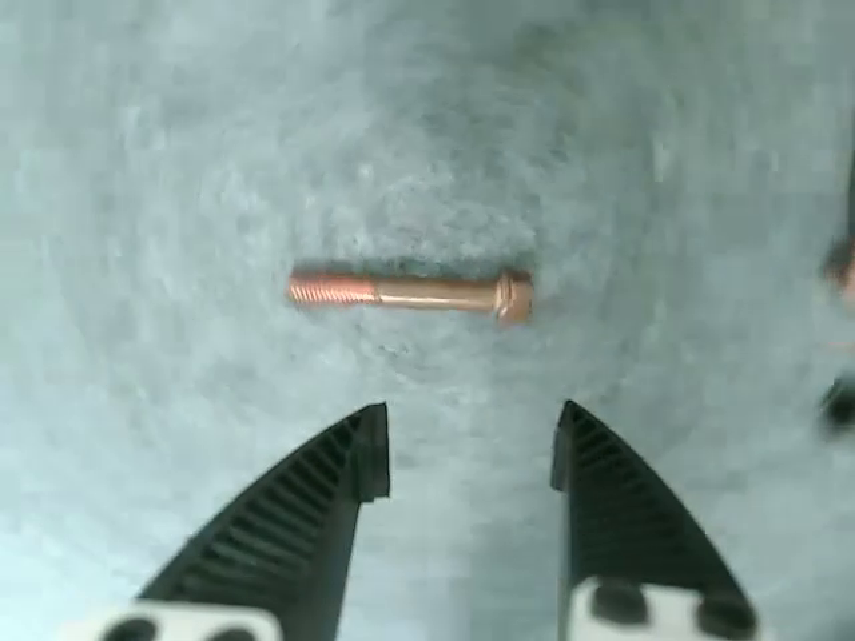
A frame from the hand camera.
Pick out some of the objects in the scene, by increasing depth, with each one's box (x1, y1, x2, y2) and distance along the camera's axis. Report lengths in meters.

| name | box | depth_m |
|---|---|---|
| black plastic part | [592, 580, 649, 626] | 0.080 |
| black plastic part | [140, 405, 390, 641] | 0.090 |
| black plastic part | [552, 402, 751, 609] | 0.099 |
| copper bolt | [287, 271, 533, 325] | 0.192 |
| copper bolt | [824, 238, 855, 302] | 0.192 |
| black plastic part | [822, 374, 855, 434] | 0.213 |

